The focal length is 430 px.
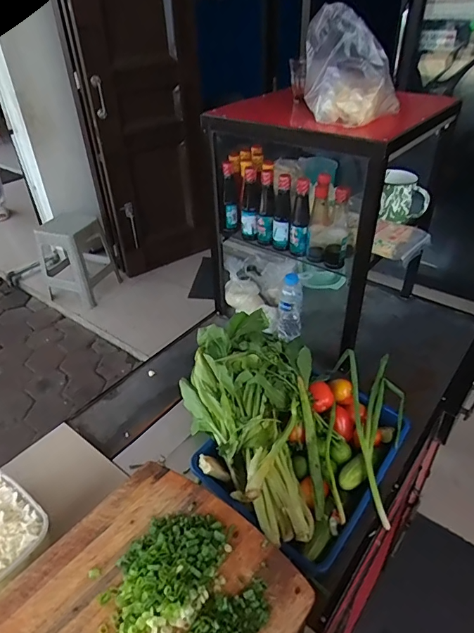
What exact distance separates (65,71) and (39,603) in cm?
261.7

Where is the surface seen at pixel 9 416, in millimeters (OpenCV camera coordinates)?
(-1104, 487, 2073)

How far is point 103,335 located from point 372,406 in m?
2.024

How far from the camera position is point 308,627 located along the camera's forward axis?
1.852 ft

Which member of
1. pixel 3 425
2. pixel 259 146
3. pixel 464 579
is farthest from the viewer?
pixel 3 425

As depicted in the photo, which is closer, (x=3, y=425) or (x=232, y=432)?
(x=232, y=432)

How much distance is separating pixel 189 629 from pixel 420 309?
953mm

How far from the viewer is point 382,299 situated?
46.34 inches

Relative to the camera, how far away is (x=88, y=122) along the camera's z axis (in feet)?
7.800

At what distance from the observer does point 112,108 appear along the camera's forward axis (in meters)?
2.259

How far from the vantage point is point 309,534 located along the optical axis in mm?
615

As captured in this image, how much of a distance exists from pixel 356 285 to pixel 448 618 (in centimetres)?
121.7

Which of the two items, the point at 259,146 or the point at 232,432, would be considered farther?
the point at 259,146

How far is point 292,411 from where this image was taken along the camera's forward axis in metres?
0.753

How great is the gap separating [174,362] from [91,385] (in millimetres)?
1406

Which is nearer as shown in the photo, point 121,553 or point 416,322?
point 121,553

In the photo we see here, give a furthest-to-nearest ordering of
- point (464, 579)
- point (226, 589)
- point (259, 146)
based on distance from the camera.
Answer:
1. point (464, 579)
2. point (259, 146)
3. point (226, 589)

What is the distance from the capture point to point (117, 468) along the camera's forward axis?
78.4cm

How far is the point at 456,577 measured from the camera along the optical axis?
1.404 meters

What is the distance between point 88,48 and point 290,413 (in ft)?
6.970

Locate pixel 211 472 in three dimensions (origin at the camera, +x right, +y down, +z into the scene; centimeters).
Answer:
(-4.2, 25.4, 69.5)

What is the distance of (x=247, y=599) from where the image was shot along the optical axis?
46.6 centimetres

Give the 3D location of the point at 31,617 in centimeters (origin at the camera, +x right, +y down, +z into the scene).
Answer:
(-22.2, 32.7, 46.4)
